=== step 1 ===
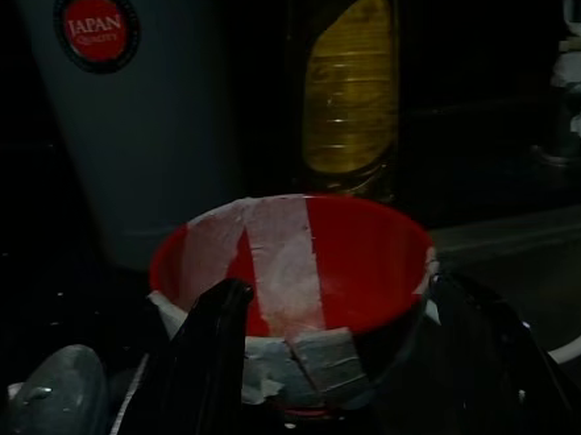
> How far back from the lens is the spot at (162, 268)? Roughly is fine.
around 25 cm
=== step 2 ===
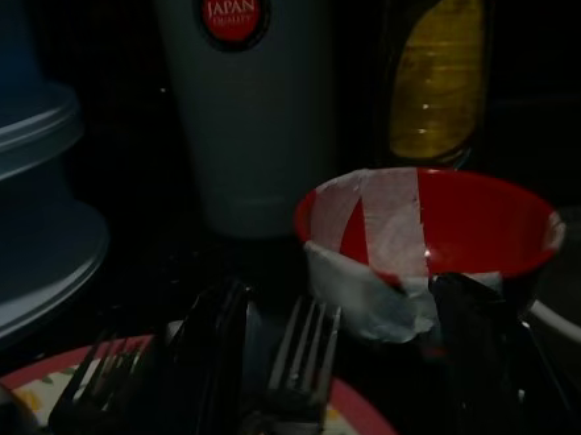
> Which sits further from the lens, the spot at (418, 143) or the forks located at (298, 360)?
the spot at (418, 143)
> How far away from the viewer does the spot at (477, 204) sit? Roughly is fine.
around 31 cm
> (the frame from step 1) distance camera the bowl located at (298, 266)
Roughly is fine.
around 31 cm
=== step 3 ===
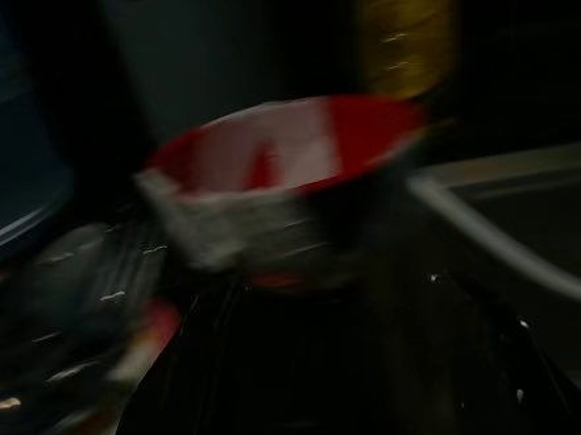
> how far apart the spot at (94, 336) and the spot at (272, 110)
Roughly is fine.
around 16 cm
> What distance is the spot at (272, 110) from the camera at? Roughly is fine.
around 31 cm
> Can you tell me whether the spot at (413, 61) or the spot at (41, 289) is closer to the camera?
the spot at (41, 289)
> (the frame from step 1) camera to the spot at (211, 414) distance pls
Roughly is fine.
around 7 cm
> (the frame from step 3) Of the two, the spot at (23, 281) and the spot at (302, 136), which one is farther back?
the spot at (302, 136)
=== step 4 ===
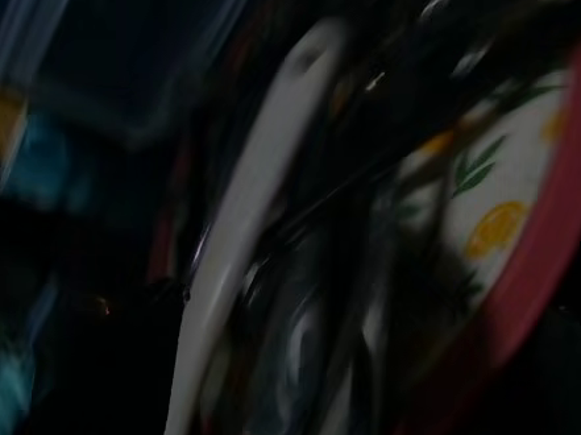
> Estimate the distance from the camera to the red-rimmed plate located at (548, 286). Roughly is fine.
around 9 cm
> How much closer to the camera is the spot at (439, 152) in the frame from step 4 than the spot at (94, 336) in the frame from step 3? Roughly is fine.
11 cm
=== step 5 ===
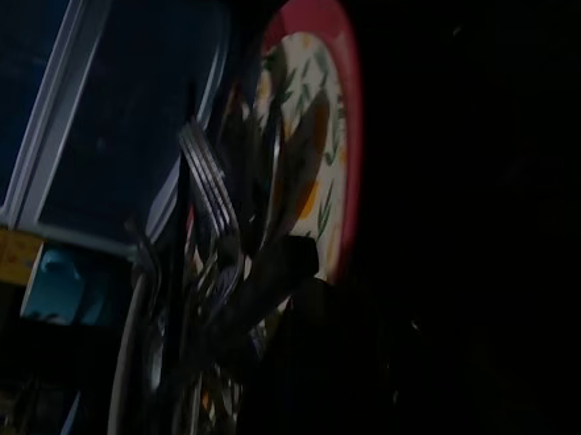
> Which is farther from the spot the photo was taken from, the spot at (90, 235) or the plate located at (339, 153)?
the spot at (90, 235)
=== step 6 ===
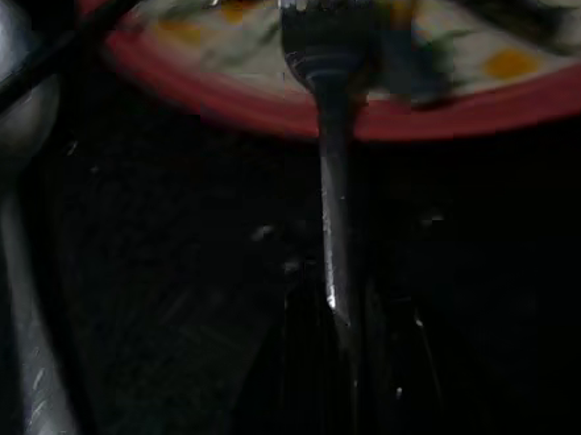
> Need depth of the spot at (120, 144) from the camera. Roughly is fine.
around 15 cm
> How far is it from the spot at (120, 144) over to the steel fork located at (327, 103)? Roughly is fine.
around 6 cm
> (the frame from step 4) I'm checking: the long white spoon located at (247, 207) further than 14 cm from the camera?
nope
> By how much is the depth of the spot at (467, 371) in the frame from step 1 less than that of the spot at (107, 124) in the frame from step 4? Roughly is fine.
28 cm
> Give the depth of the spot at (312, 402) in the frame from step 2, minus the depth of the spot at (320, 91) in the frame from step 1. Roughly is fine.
-20 cm
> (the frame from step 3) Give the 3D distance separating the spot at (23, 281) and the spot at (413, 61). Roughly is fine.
around 32 cm
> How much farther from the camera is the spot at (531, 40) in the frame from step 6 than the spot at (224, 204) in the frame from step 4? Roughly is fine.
4 cm
